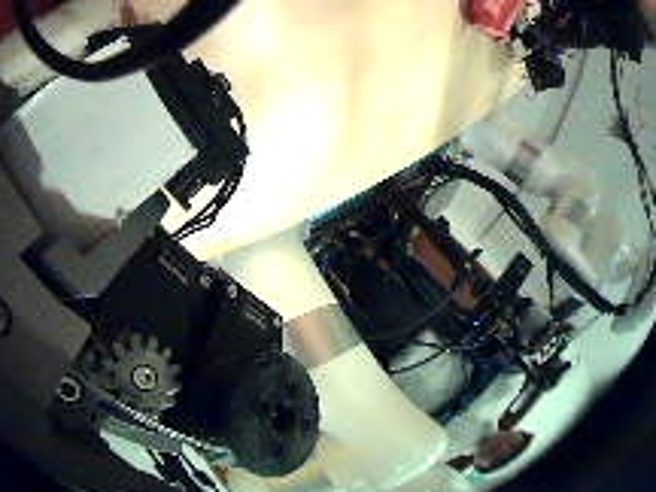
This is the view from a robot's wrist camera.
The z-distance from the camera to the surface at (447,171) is 40 cm.
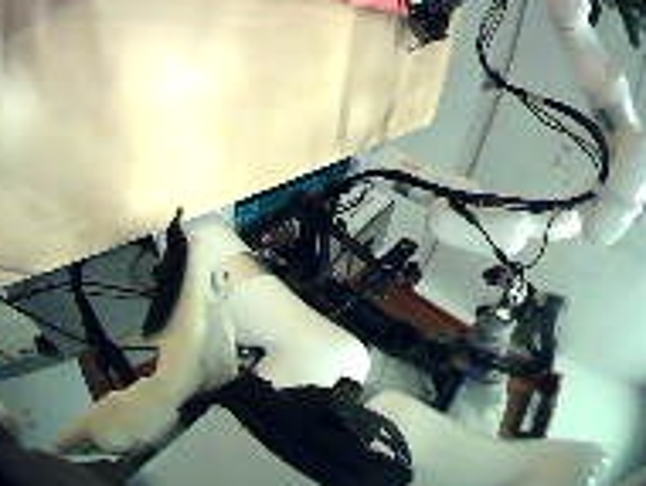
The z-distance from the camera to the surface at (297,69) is 29 cm.
